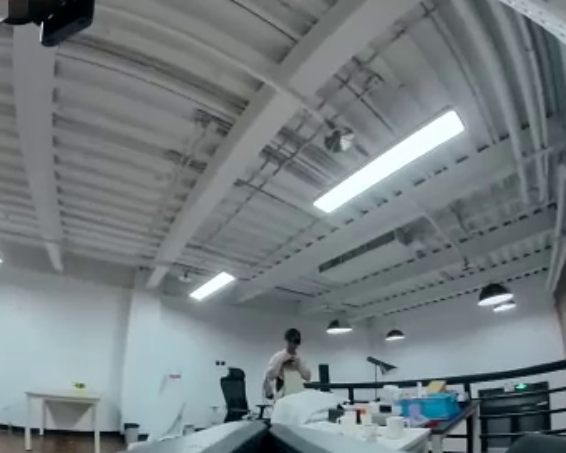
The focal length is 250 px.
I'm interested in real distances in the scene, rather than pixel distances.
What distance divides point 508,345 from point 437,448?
4.468 meters

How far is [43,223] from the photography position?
229.1 cm

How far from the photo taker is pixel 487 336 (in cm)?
390.0

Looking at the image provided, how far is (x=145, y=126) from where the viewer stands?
1.998 m

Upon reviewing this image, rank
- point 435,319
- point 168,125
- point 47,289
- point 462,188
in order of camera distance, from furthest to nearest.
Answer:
point 435,319, point 47,289, point 462,188, point 168,125

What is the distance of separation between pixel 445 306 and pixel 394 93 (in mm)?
4716

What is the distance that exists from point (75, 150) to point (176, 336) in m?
3.259

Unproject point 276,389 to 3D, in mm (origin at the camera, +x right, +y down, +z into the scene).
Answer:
(-62, 1649, 2229)

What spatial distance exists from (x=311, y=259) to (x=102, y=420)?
4.137 m

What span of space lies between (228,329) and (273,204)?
9.421ft

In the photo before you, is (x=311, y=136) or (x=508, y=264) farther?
(x=508, y=264)

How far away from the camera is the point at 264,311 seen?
17.112 feet

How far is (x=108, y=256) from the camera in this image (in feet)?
12.002

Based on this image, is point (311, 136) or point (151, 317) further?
point (151, 317)

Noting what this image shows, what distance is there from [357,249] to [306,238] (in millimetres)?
744

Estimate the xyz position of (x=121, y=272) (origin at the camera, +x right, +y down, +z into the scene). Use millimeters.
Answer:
(-2775, 667, 3888)

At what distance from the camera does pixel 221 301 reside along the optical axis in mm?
4731

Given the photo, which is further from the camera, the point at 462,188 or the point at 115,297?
the point at 115,297

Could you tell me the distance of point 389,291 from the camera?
5020 millimetres

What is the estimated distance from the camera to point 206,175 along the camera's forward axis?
228.6 centimetres

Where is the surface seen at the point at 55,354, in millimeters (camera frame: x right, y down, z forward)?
(-3460, 1664, 2662)

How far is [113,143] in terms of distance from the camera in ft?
6.749

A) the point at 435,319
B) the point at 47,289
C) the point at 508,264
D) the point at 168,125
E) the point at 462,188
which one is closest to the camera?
the point at 168,125
